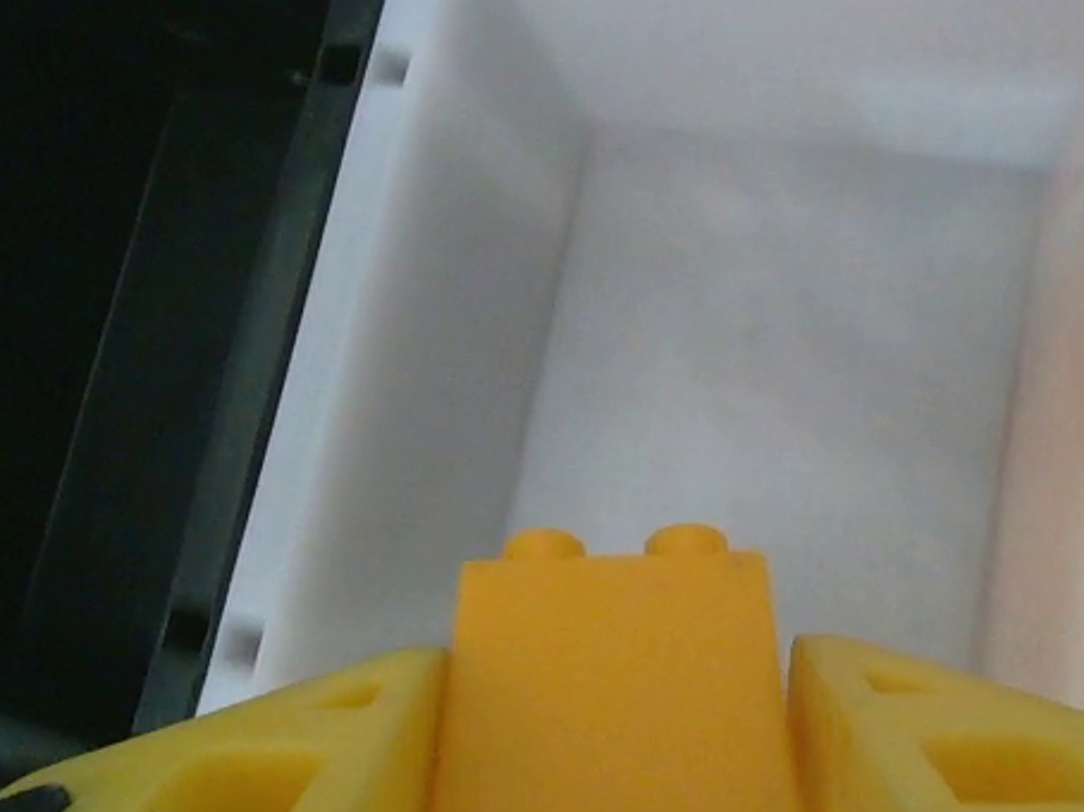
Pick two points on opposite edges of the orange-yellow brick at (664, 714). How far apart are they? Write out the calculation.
Physical size ≈ 3.0 cm
Edges: (444, 716), (785, 713)
Apparent size = √((785 − 444)² + (716 − 713)²) = 341 px
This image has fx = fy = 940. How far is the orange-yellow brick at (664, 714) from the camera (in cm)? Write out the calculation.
Depth = focal length × physical size ÷ apparent size = 940 × 3.0 ÷ 341 = 8.3 cm
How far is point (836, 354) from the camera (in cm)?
19.5
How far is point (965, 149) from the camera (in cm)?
18.9
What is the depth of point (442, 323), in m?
0.162
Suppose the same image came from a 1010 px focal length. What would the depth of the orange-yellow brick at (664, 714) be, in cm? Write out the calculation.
Depth = focal length × physical size ÷ apparent size = 1010 × 3.0 ÷ 341 = 8.9 cm
